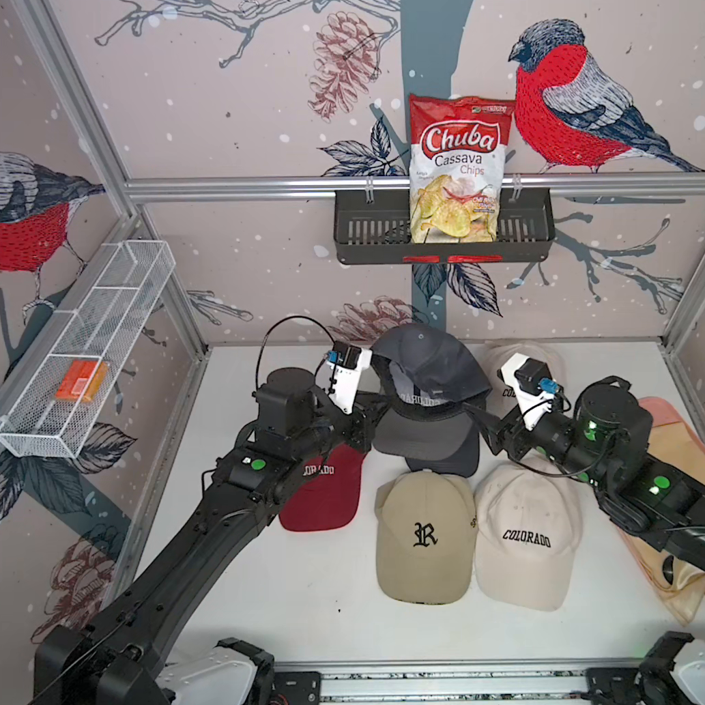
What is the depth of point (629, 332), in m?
1.259
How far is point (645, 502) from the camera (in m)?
0.512
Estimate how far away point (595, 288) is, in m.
1.197
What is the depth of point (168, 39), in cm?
78.6
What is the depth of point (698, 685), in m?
0.615
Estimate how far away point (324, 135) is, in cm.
91.3
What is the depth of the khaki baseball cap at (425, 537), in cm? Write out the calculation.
Real size ≈ 17.8 cm
Edges: (375, 537), (475, 537)
Size in pixels = 475 − 375 = 100 px
Focal length ≈ 500 px
Depth = focal length × real size ÷ size in pixels = 500 × 17.8 ÷ 100 = 89.0 cm
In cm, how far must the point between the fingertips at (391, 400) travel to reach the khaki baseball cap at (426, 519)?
24.4
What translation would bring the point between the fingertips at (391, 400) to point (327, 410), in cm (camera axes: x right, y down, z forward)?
-8.2, 1.1, -9.0
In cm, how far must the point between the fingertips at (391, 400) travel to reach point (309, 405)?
18.9
